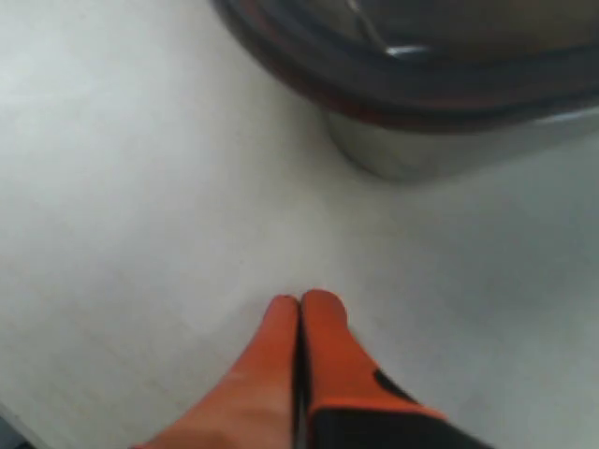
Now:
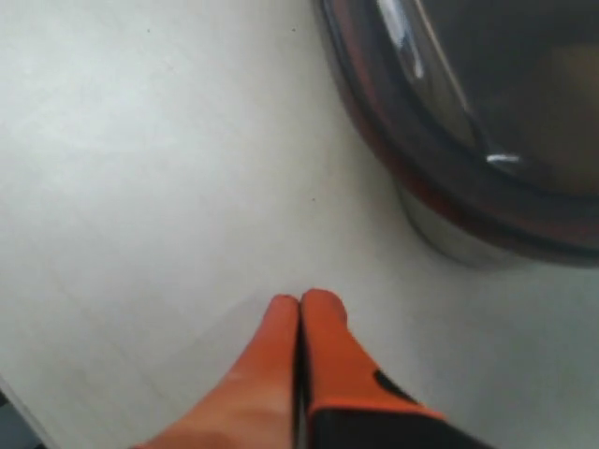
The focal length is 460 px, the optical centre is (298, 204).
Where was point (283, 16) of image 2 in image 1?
out of view
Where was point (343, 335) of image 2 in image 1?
on the gripper
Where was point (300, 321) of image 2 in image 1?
on the gripper
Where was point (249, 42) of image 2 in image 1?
out of view
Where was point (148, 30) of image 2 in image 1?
out of view
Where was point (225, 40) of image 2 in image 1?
out of view
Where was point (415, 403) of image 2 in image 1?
on the gripper
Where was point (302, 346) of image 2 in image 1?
on the gripper
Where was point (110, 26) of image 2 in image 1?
out of view
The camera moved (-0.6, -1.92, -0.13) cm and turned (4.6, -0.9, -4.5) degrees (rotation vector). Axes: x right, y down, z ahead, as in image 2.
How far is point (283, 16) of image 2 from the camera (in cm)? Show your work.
Same point in image 1: out of view, so can't triangulate
Depth ~ 18.5 cm
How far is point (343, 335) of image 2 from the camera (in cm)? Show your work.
Same point in image 1: it moves with the camera, so can't triangulate
Depth ~ 9.3 cm
